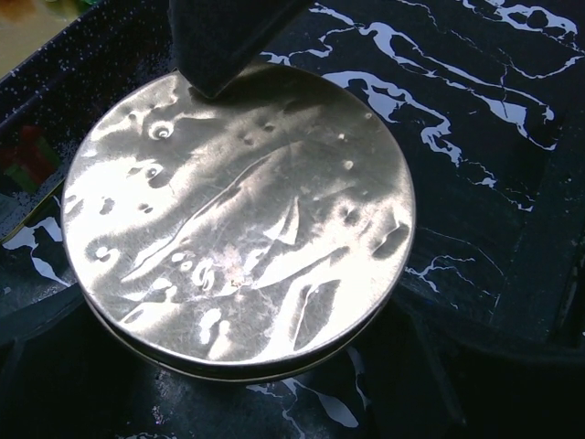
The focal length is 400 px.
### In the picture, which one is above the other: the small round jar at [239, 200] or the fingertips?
the small round jar at [239, 200]

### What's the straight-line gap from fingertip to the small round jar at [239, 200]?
2.5in

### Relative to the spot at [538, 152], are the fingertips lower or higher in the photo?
lower

